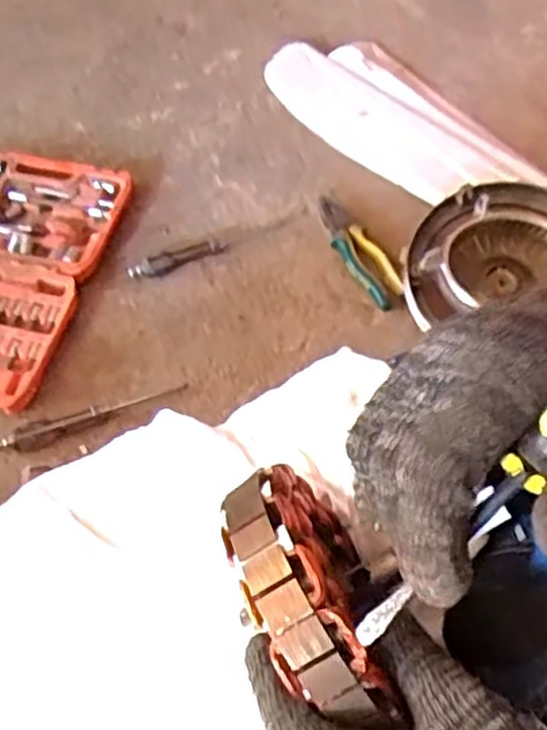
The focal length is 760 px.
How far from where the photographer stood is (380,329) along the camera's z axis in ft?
3.003

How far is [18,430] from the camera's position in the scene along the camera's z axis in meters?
0.798

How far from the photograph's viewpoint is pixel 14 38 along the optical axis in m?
1.210

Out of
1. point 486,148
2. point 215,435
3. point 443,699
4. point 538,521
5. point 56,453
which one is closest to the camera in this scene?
point 538,521

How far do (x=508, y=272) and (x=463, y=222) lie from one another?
0.258 feet

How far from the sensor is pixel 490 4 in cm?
128.0

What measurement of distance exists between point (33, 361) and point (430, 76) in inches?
28.51

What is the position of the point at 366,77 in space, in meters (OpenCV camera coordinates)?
(0.134, -0.414, 1.139)

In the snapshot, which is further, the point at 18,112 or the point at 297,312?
the point at 18,112

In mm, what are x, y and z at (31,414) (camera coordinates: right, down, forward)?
(-260, 53, 808)

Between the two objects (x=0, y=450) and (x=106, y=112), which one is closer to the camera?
(x=0, y=450)

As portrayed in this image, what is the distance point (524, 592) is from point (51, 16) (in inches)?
49.42

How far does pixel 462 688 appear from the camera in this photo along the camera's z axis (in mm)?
281

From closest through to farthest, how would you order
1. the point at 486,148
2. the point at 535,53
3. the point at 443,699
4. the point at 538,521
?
1. the point at 538,521
2. the point at 443,699
3. the point at 486,148
4. the point at 535,53

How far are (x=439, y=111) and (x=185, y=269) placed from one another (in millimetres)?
448

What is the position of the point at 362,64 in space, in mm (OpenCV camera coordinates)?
(129, -436, 1148)

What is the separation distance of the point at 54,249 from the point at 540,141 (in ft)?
2.234

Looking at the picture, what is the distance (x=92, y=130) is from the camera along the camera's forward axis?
42.96 inches

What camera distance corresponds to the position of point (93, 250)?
93.3cm

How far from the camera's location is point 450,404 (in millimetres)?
246

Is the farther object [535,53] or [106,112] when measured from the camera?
[535,53]

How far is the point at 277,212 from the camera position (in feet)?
3.323

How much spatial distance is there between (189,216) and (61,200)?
0.164m
